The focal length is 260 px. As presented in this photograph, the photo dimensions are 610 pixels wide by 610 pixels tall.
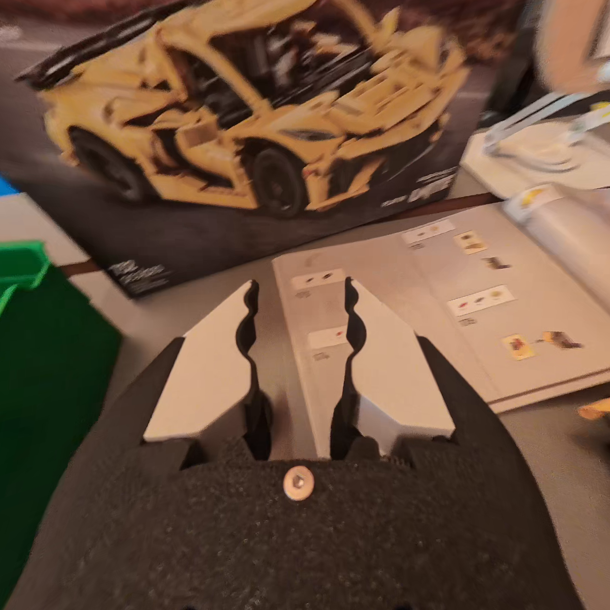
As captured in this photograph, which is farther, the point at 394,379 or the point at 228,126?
the point at 228,126

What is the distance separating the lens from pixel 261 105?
0.568 feet

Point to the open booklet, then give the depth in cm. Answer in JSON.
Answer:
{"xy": [412, 313], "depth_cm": 23.1}

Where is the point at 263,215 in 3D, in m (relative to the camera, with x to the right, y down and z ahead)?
(-0.038, -0.083, 0.236)

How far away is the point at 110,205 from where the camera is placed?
182 millimetres

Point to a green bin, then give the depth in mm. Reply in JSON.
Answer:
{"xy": [49, 346], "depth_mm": 152}

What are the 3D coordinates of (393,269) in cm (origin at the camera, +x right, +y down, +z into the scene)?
(9.0, -3.6, 26.0)

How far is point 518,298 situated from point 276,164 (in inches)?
9.35

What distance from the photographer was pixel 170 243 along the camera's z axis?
0.725 feet

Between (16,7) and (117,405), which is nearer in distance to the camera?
(117,405)

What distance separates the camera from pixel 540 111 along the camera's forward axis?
292 millimetres

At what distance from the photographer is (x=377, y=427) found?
6.8 cm

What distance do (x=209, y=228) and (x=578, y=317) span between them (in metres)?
0.318

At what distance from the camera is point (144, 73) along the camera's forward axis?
141 millimetres

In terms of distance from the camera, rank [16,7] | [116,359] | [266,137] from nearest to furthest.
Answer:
[16,7]
[266,137]
[116,359]

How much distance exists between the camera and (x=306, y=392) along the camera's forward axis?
0.647ft

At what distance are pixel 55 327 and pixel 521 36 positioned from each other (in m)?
2.838

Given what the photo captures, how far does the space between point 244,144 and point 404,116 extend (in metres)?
0.141

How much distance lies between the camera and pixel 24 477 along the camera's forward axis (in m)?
0.133
